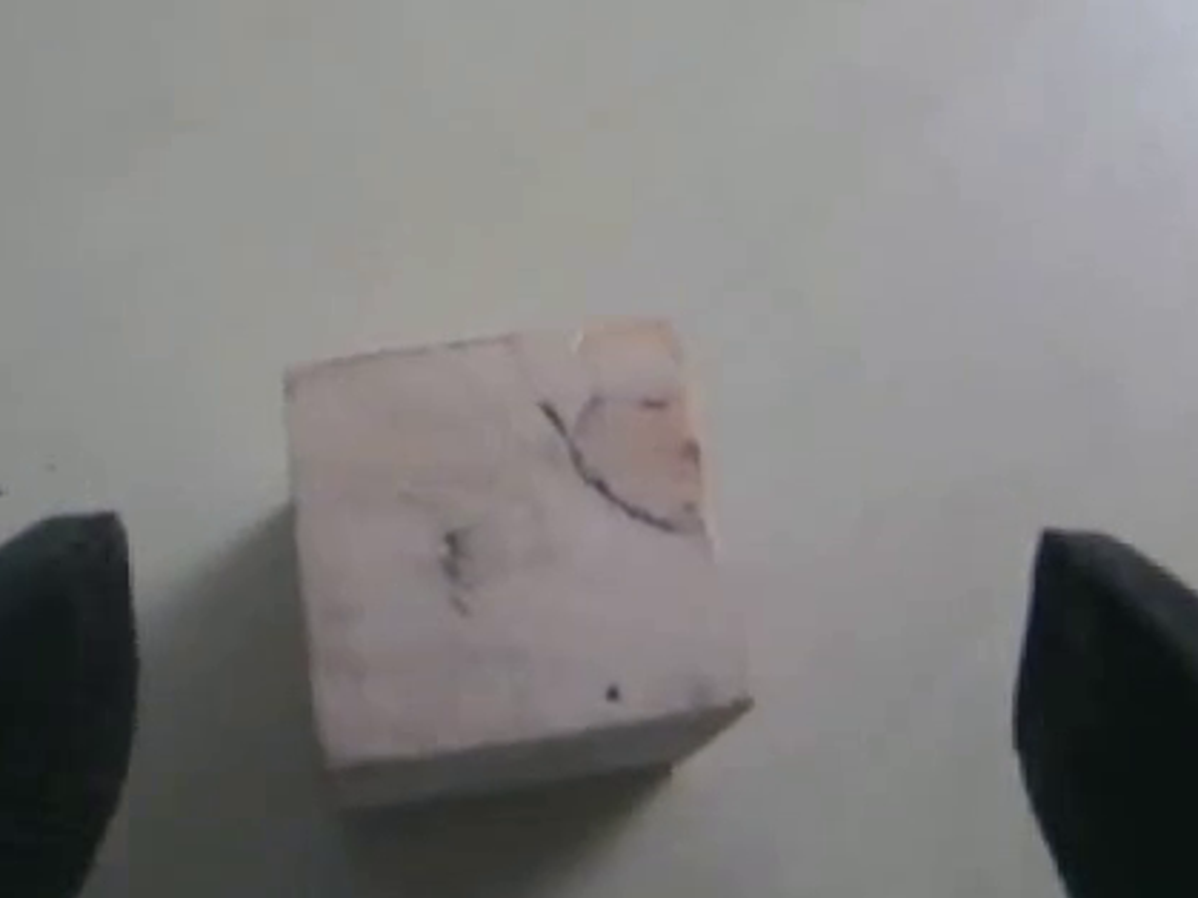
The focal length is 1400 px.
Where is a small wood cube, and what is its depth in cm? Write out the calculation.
Location: (518, 622)
Edges: (305, 588), (711, 536)
Span in pixels = sqrt((711 - 305)^2 + (588 - 536)^2) = 409 px
Actual span ≈ 3.6 cm
Depth = focal length * actual span / span in pixels = 1400 * 3.6 / 409 = 12.3 cm
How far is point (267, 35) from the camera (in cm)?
20.8
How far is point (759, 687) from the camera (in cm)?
17.1
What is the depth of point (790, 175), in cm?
20.7
